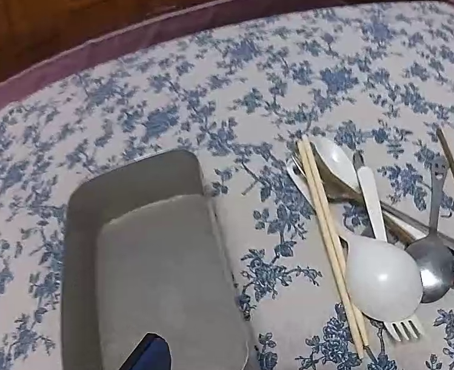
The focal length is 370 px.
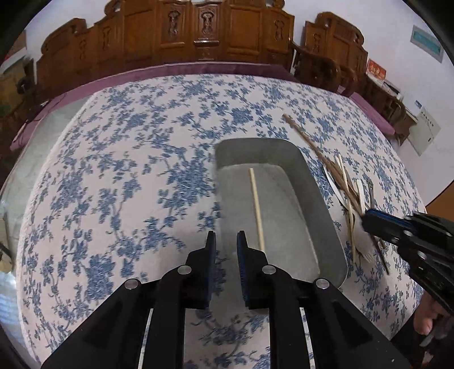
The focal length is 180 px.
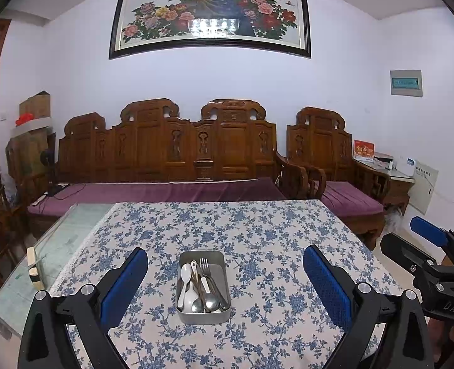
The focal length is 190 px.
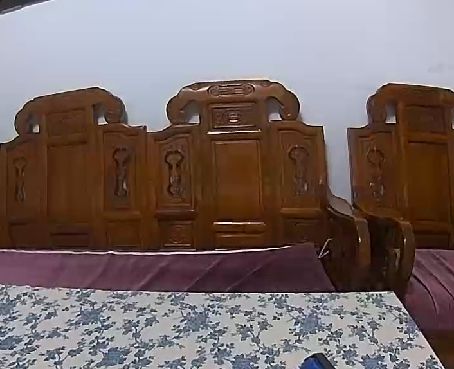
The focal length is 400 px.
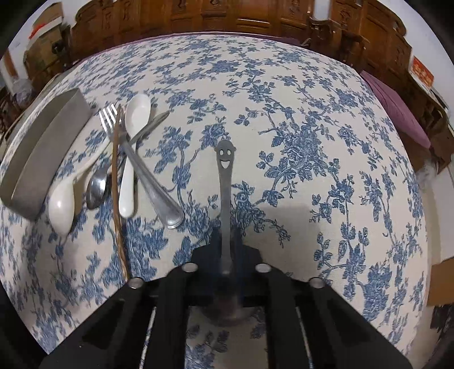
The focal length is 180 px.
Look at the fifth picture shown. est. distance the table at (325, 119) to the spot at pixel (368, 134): 8.2 cm
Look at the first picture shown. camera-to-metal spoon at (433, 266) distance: 23.6 cm
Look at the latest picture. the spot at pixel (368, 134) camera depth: 19.0 cm
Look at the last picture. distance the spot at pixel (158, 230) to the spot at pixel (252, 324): 10.3 cm
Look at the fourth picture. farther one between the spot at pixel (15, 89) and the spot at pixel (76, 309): The spot at pixel (15, 89)
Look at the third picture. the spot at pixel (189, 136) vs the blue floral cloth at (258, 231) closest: The blue floral cloth at (258, 231)
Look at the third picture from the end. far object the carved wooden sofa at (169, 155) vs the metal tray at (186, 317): The carved wooden sofa
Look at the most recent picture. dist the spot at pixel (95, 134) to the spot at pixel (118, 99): 7.6 cm
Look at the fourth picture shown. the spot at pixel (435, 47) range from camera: 148.0 cm
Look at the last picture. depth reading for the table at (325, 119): 19.2 cm
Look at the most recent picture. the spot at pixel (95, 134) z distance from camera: 18.1 cm
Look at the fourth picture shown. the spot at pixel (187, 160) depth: 156.2 cm
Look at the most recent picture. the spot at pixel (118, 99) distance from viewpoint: 21.3 cm
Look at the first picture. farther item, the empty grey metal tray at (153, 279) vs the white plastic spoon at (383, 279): The empty grey metal tray
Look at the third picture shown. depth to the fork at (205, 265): 52.8 cm
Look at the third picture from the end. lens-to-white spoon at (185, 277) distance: 46.5 cm
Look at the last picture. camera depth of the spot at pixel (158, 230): 13.0 cm
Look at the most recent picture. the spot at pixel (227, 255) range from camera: 9.6 cm
